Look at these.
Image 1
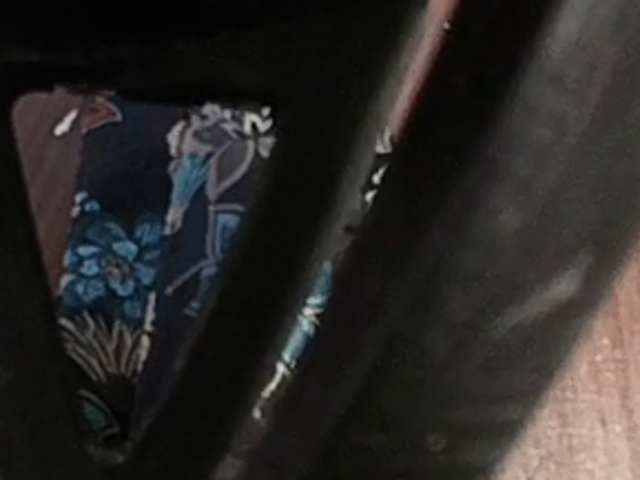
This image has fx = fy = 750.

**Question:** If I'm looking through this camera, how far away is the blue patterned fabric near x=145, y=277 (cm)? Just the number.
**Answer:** 12.8

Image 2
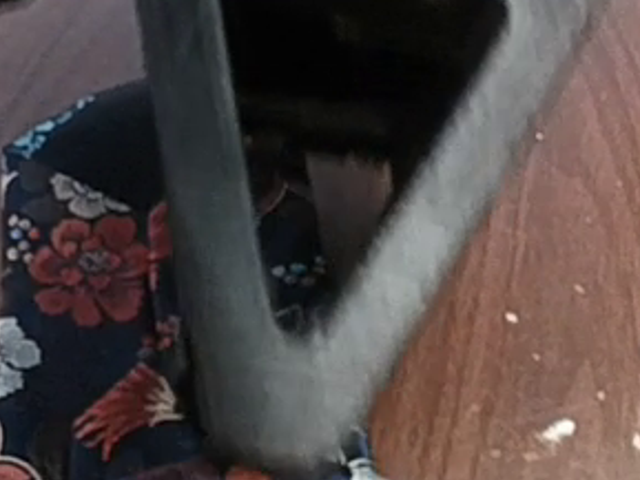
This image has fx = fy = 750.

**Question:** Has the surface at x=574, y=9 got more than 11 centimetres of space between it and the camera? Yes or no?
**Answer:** no

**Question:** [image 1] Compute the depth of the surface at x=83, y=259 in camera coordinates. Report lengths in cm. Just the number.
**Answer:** 13.2

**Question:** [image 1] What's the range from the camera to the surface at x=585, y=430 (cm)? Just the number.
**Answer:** 12.6

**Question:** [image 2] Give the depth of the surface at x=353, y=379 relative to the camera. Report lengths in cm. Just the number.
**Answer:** 8.4

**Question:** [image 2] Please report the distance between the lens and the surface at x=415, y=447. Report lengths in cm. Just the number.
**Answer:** 13.5

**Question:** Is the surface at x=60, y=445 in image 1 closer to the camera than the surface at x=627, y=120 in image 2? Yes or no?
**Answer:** yes

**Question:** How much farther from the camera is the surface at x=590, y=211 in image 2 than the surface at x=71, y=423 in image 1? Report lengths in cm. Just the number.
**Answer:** 10.5

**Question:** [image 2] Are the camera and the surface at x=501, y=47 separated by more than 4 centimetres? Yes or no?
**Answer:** yes

